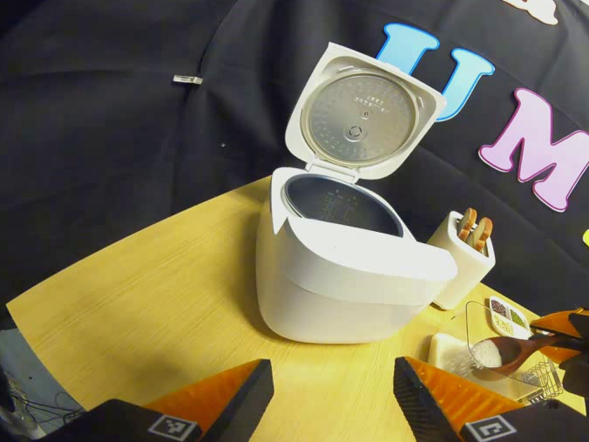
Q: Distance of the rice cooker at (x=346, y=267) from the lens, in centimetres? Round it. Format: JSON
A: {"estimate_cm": 25}
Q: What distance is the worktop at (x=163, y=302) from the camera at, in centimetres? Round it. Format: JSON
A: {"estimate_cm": 34}
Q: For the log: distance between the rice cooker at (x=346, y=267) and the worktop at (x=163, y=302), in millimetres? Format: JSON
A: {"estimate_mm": 262}
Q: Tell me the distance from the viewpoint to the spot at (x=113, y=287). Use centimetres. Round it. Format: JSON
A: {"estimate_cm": 33}
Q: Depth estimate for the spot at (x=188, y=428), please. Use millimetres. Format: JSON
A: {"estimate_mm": 65}
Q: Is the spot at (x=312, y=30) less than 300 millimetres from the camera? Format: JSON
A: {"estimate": false}
